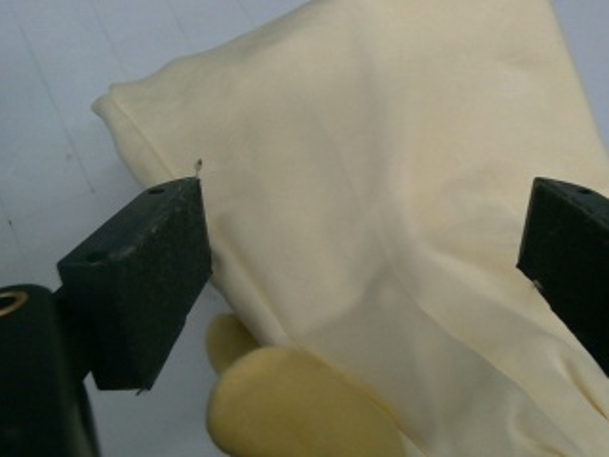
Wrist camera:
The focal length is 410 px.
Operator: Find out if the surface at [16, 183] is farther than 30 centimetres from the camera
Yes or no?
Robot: No
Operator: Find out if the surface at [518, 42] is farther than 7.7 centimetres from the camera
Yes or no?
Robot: Yes
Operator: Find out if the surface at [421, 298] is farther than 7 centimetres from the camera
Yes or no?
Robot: Yes
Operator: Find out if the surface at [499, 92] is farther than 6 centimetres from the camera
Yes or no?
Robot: Yes
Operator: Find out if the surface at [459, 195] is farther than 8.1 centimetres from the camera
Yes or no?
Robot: Yes
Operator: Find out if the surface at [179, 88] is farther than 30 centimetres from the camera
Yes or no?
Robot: No
